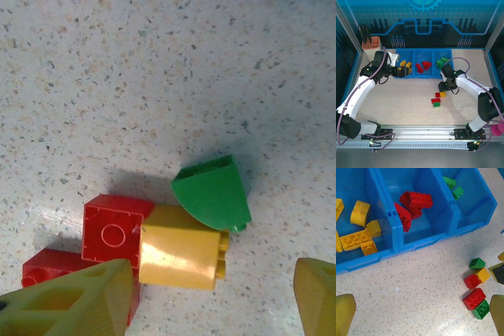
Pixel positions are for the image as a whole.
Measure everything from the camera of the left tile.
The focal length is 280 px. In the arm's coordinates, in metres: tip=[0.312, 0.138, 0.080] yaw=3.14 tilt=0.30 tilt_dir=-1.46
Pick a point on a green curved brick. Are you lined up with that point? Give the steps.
Green curved brick: pixel (211, 192)
Where the gripper would land: (215, 231)
Error right in the picture ~ -0.001 m
Error up in the picture ~ 0.019 m
Picture right, in the arm's axes = (cos(yaw), sin(yaw)) = (cos(3.14), sin(3.14)) = (-1.000, 0.002)
Picture up, in the arm's axes = (-sin(yaw), cos(yaw)) = (-0.002, -1.000)
Move = error right * picture right + error up * picture up = -0.001 * (-1.000, 0.002) + 0.019 * (-0.002, -1.000) = (0.001, -0.019) m
Goal = tip + move = (0.312, 0.138) + (0.001, -0.019) = (0.313, 0.119) m
Length of the move = sqrt(0.001**2 + (-0.019)**2) = 0.019 m
Lined up (within 0.02 m)? 0.019 < 0.02, so yes
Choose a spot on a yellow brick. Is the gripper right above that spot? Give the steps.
Yellow brick: pixel (179, 255)
Where the gripper would land: (215, 231)
Error right in the picture ~ -0.018 m
Error up in the picture ~ -0.013 m
Picture right, in the arm's axes = (cos(yaw), sin(yaw)) = (cos(3.14), sin(3.14)) = (-1.000, 0.002)
Picture up, in the arm's axes = (-sin(yaw), cos(yaw)) = (-0.002, -1.000)
Move = error right * picture right + error up * picture up = -0.018 * (-1.000, 0.002) + (-0.013) * (-0.002, -1.000) = (0.018, 0.013) m
Goal = tip + move = (0.312, 0.138) + (0.018, 0.013) = (0.330, 0.151) m
Length of the move = sqrt(0.018**2 + 0.013**2) = 0.022 m
Lined up (within 0.02 m)? 0.022 >= 0.02, so no
